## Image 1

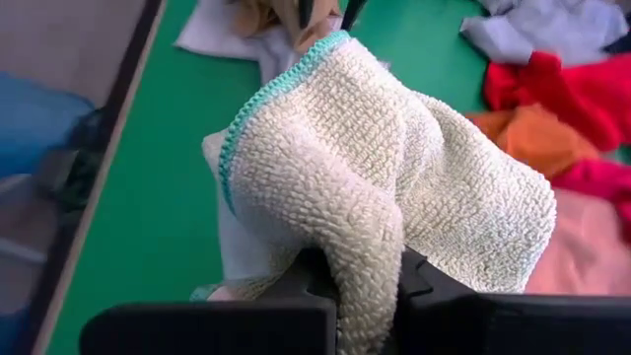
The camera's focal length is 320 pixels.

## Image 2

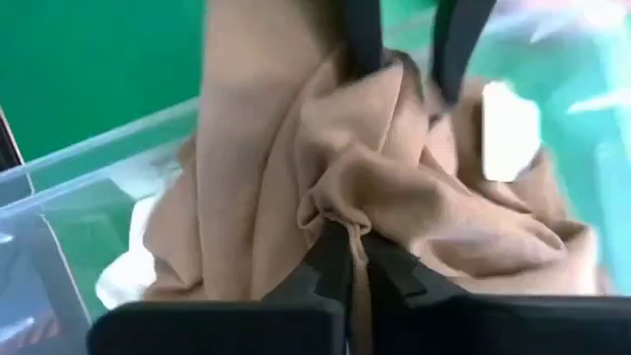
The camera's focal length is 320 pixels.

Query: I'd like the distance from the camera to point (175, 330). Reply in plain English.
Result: Roughly 35 mm.
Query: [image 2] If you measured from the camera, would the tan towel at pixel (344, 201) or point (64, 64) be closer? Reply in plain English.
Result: The tan towel at pixel (344, 201) is closer to the camera.
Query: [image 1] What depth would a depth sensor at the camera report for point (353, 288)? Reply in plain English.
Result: The camera is 65 mm from point (353, 288).
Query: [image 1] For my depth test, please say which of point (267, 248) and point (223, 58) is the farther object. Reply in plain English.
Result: Probably point (223, 58).
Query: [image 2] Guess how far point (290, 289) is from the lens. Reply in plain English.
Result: The camera is 61 mm from point (290, 289).
